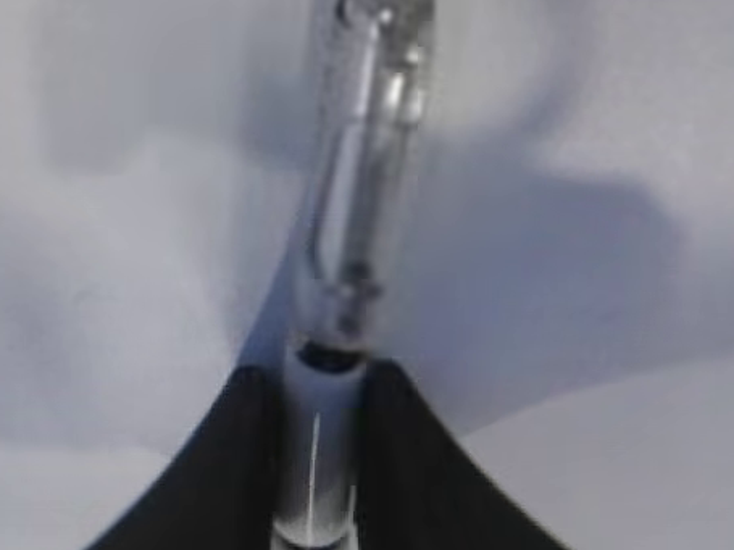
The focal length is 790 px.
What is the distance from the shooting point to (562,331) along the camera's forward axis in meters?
0.12

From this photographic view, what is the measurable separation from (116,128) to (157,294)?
0.082 ft

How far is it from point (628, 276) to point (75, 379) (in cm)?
8.2

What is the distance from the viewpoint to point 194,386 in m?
0.12

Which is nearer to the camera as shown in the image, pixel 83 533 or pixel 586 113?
pixel 586 113

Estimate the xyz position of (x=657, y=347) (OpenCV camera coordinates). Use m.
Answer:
(0.041, 0.010, 0.117)

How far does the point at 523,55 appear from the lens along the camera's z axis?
3.87 inches

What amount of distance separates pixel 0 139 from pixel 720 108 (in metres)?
0.09

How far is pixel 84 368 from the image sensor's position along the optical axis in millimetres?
119

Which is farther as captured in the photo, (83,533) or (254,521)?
(83,533)

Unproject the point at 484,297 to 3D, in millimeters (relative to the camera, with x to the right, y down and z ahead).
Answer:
(17, 3, 113)

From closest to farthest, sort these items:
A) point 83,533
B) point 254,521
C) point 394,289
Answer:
point 254,521 < point 394,289 < point 83,533

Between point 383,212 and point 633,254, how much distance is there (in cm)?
3.5

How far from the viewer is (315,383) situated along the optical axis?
10.8 cm

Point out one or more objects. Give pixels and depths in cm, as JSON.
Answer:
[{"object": "pen", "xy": [355, 205], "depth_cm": 10.2}]

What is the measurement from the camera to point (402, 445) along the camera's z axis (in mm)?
93

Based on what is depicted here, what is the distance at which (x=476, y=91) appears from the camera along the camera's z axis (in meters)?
0.10

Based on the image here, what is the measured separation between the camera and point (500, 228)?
10.9 cm
